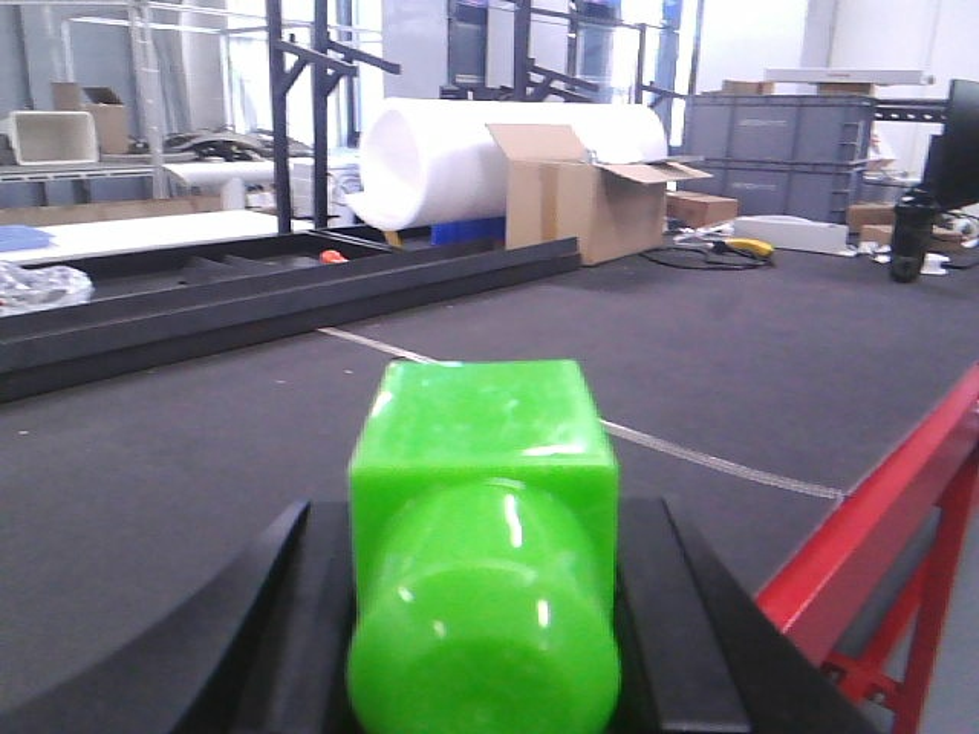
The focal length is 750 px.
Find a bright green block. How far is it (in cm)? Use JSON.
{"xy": [484, 473], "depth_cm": 8.5}
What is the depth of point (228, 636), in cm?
6.9
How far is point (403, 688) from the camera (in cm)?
7.1
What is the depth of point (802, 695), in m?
0.07
